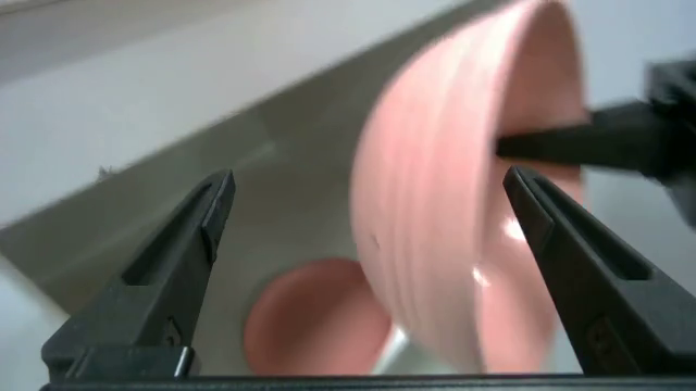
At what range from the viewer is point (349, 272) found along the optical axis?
0.441 metres

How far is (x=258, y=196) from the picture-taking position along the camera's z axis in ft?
2.115

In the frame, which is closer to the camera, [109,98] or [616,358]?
[616,358]

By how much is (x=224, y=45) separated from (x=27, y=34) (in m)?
0.066

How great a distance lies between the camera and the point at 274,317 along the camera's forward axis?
1.323 ft

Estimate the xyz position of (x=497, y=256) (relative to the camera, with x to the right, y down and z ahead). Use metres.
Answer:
(0.076, 0.028, 0.182)

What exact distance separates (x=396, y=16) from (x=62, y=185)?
20.6 cm

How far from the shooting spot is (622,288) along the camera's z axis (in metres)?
0.076

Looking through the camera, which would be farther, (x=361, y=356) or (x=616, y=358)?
(x=361, y=356)

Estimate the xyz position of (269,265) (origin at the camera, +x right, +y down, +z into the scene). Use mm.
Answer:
(-112, 91, 507)

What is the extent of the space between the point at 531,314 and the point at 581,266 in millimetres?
103

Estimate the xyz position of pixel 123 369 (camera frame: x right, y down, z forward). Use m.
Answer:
(-0.039, 0.029, 0.062)

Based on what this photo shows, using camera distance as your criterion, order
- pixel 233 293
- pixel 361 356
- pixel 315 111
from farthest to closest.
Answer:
pixel 315 111 > pixel 233 293 > pixel 361 356

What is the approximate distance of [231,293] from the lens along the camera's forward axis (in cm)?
47.7

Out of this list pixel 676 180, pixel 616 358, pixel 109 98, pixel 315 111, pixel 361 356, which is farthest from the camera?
pixel 315 111

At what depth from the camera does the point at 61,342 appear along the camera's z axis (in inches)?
2.58

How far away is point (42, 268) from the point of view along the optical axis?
1.779ft

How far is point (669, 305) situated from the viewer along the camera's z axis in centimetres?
7.3

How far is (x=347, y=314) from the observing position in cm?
40.0

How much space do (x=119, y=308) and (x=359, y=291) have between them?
363mm

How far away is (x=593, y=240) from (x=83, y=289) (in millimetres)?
653

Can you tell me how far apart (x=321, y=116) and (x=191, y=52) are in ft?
1.437

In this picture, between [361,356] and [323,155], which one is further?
[323,155]
